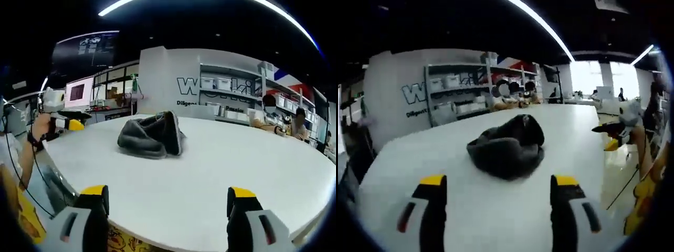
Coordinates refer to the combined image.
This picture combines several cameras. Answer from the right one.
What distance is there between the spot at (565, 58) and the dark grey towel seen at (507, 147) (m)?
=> 6.578 m
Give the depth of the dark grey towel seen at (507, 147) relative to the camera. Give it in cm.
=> 25.2 cm
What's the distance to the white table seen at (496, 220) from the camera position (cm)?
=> 13.6 cm
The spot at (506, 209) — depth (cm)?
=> 16.0 cm
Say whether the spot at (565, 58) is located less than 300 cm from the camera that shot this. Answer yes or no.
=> No
